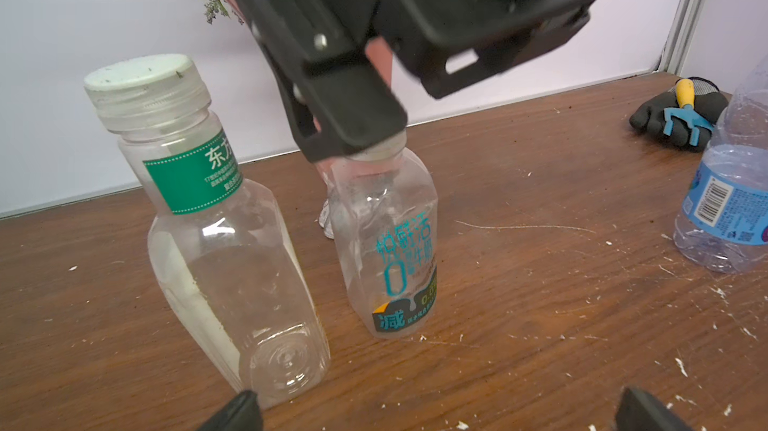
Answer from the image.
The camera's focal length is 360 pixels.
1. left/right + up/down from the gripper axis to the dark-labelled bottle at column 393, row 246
1.0 in left, 1.7 in down.
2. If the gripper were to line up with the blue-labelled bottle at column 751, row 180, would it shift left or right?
Right.
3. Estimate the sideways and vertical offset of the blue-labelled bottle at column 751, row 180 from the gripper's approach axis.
9.2 in right, 0.8 in down.
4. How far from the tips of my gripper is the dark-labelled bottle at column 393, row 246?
5.6 in.
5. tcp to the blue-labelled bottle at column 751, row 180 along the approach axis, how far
7.0 in.
